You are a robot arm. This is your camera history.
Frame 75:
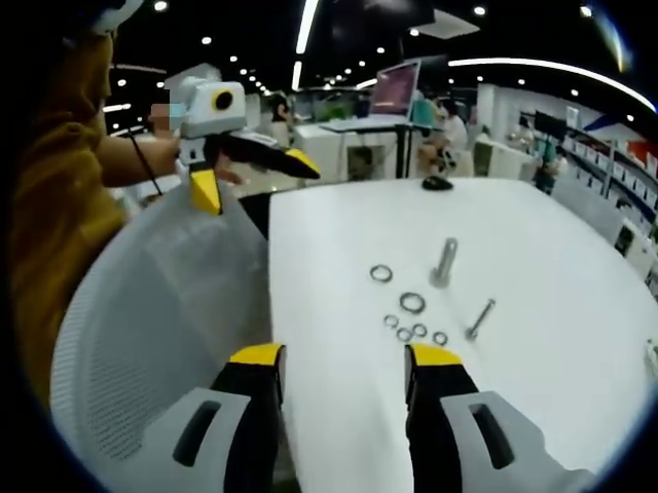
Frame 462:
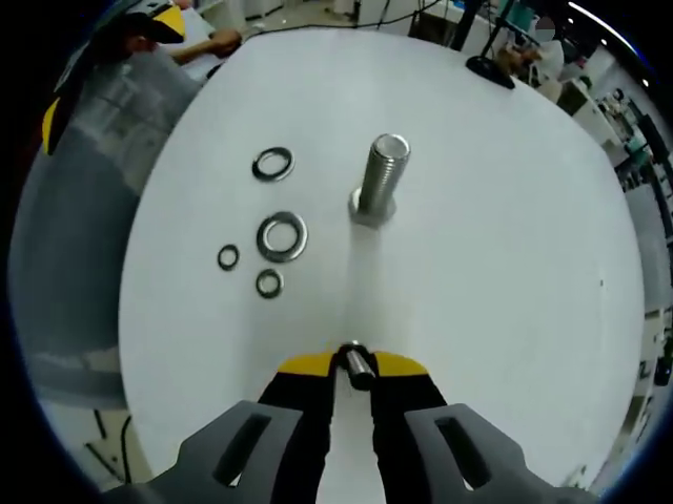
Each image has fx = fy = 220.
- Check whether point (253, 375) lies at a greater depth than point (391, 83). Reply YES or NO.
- NO
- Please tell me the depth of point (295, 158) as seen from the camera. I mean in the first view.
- 21.8 cm
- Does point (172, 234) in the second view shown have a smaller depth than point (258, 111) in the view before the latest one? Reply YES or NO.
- YES
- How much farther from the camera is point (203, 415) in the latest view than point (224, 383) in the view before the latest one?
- 4.3 cm
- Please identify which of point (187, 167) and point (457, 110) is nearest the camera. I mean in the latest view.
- Point (187, 167)
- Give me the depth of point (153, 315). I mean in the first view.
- 14.5 cm
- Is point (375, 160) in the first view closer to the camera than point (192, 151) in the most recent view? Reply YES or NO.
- NO
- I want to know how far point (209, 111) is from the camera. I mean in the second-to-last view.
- 17.1 cm
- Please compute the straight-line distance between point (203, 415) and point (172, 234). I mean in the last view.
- 14.6 cm
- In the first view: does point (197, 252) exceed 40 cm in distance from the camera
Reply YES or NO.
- NO
